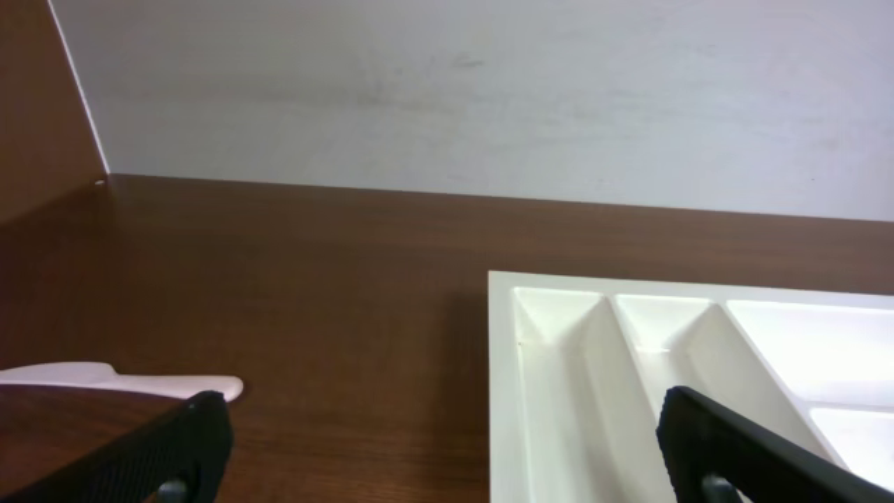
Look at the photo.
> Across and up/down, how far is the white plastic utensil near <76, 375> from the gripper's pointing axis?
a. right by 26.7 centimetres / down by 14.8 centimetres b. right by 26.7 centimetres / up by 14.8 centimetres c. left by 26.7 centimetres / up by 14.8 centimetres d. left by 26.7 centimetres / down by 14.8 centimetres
d
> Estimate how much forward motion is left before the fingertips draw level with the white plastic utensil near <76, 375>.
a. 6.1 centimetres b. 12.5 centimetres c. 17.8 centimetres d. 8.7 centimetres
c
